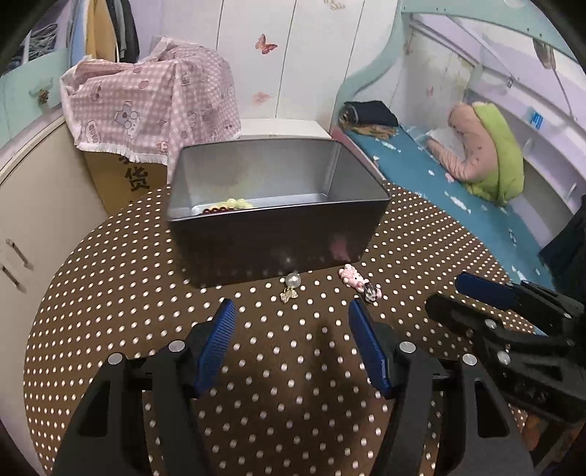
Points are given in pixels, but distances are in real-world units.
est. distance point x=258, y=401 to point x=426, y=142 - 1654 mm.
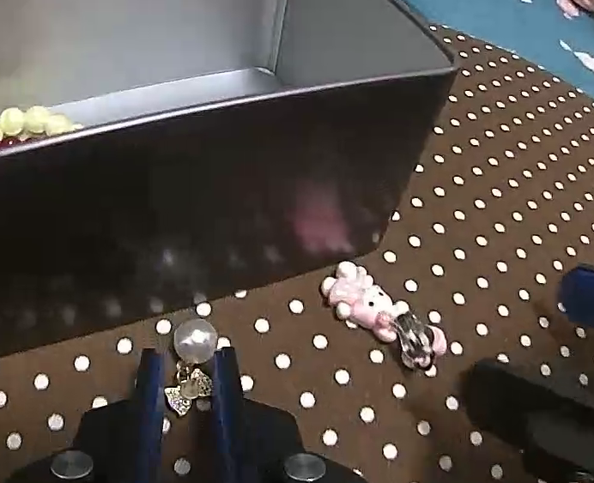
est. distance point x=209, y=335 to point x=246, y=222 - 31 mm.
